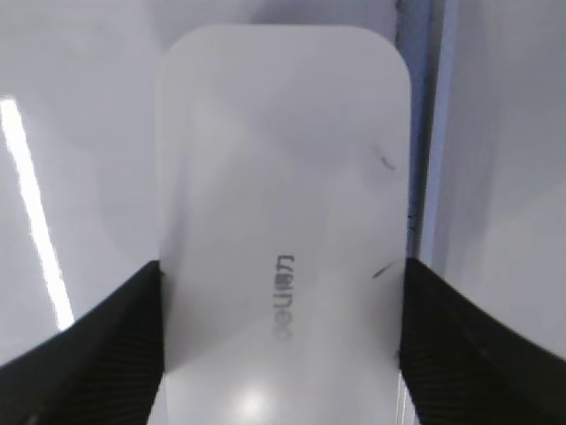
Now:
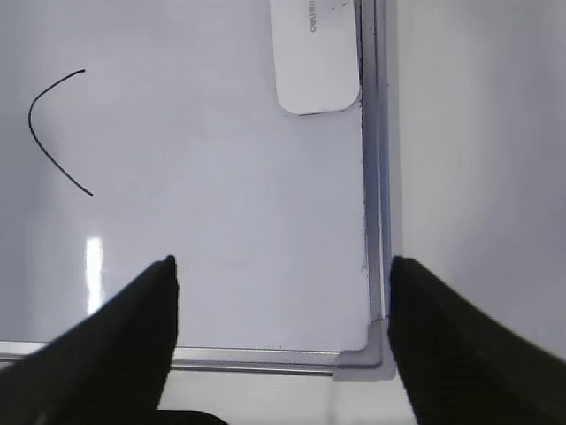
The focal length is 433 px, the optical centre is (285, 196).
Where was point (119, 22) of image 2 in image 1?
out of view
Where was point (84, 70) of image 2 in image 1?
out of view
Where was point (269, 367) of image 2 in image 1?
out of view
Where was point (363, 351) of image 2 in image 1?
out of view
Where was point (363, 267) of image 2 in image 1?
out of view
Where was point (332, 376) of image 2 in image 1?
out of view
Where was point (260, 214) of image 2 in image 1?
out of view
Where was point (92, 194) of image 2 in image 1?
out of view
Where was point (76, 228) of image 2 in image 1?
out of view
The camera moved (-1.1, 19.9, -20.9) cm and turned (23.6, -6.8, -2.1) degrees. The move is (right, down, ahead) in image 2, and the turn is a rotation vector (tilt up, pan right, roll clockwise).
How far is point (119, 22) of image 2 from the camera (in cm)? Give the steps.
Match in image 1: out of view, so can't triangulate
Depth ≈ 37.9 cm
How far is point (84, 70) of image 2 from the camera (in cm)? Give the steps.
Match in image 1: out of view, so can't triangulate
Depth ≈ 38.3 cm
